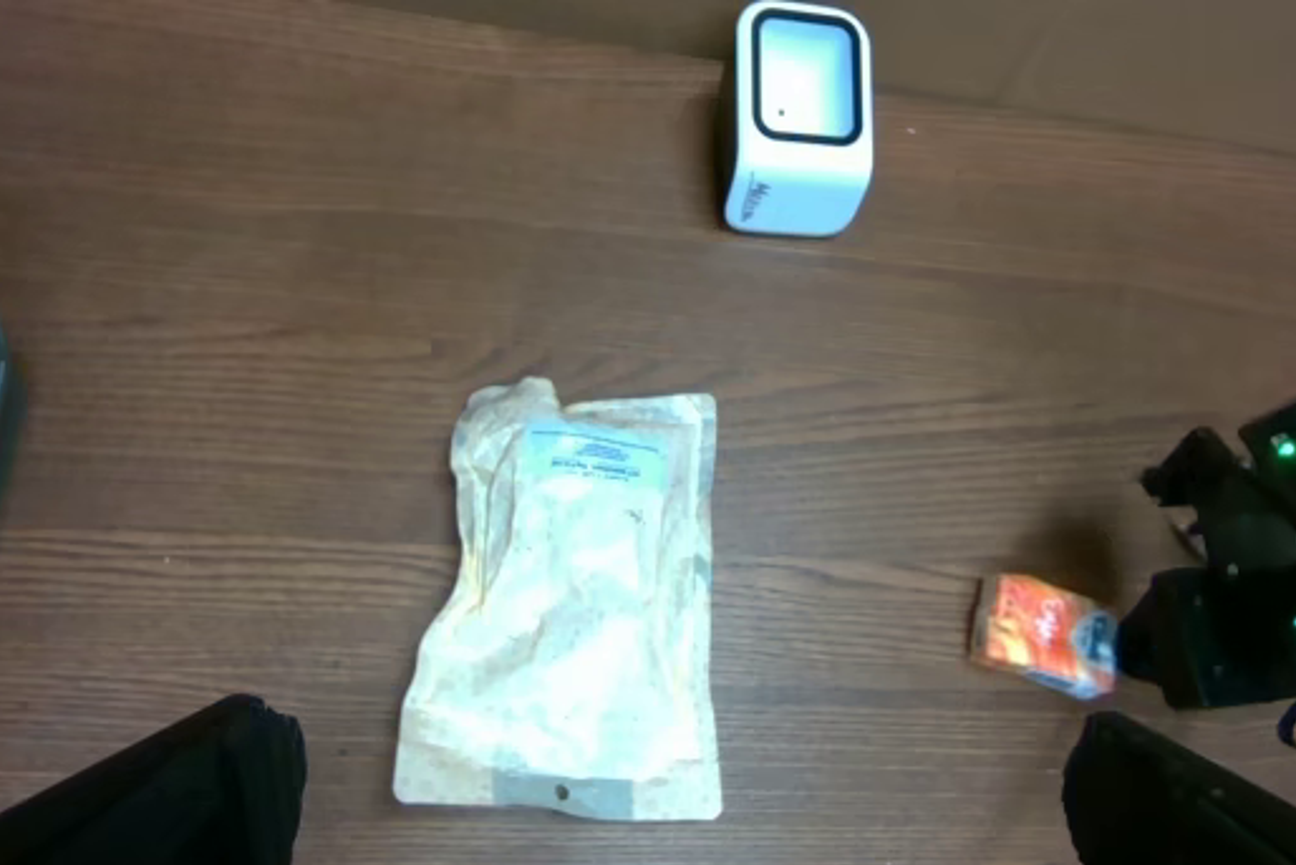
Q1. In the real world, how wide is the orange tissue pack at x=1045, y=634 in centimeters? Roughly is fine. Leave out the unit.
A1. 6

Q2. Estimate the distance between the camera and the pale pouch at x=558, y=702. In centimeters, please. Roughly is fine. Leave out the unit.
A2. 39

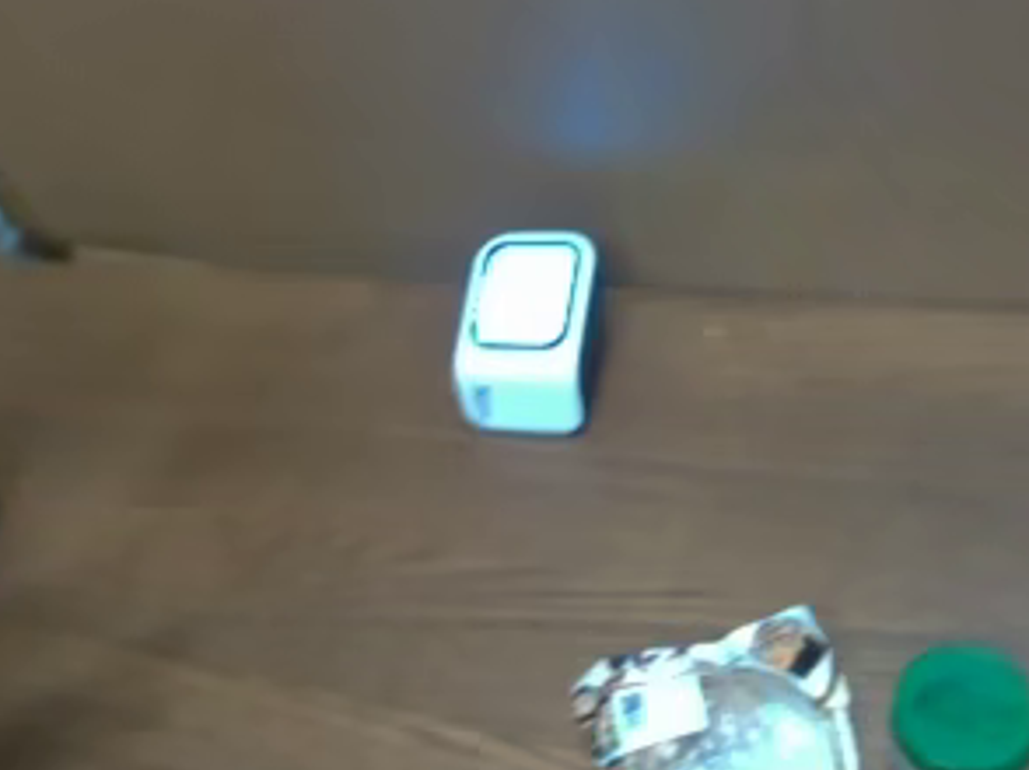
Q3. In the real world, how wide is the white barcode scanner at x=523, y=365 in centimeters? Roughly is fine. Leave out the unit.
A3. 10

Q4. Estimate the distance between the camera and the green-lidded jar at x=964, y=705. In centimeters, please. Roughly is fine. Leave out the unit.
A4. 53

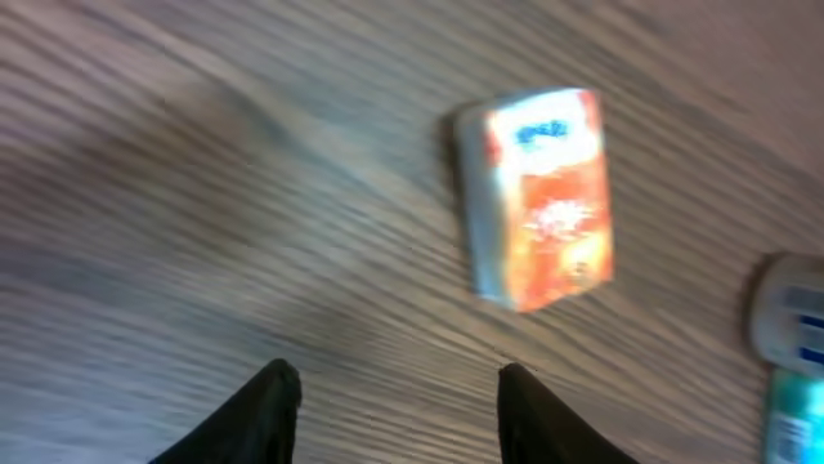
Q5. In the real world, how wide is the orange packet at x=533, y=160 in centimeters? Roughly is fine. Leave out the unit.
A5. 6

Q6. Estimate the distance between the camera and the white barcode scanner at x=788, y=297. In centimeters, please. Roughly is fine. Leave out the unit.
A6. 22

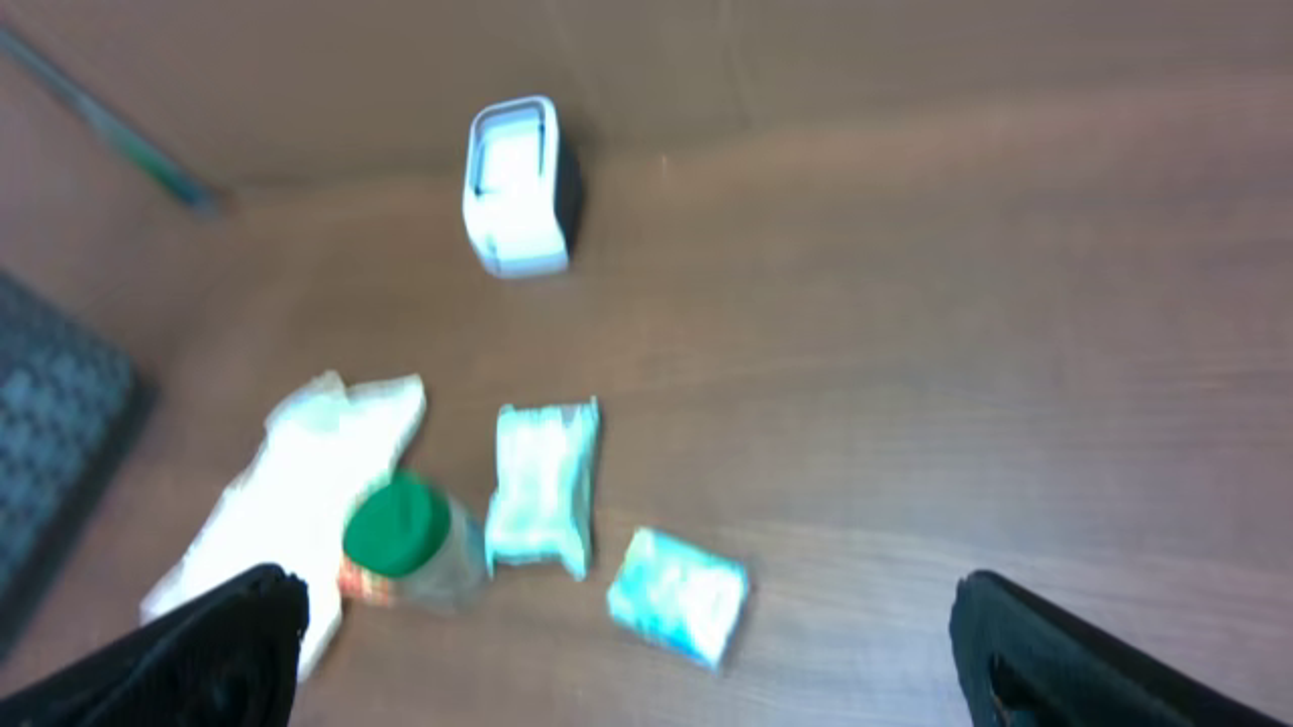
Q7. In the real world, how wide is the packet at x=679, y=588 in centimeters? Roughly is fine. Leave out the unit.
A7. 7

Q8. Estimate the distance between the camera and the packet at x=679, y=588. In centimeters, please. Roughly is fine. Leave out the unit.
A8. 38

